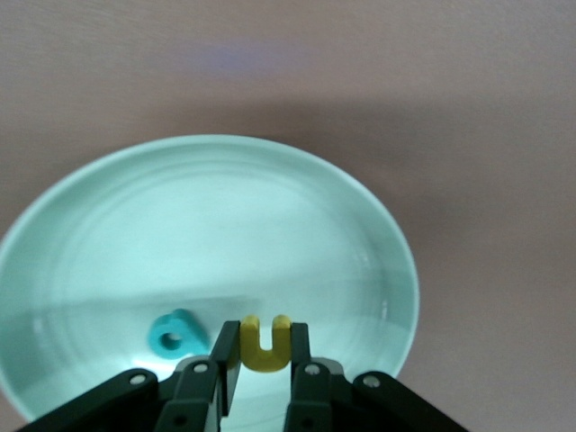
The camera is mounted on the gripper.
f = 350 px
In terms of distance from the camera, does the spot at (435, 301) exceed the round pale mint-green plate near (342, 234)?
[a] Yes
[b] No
[a]
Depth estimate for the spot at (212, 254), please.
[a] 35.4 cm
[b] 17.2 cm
[b]
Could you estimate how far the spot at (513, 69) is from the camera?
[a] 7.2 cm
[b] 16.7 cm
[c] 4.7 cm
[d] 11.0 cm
[b]
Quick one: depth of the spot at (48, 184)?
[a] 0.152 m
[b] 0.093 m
[a]
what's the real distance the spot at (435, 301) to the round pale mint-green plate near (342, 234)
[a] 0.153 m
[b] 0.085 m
[b]
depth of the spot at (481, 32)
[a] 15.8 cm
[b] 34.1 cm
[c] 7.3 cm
[a]
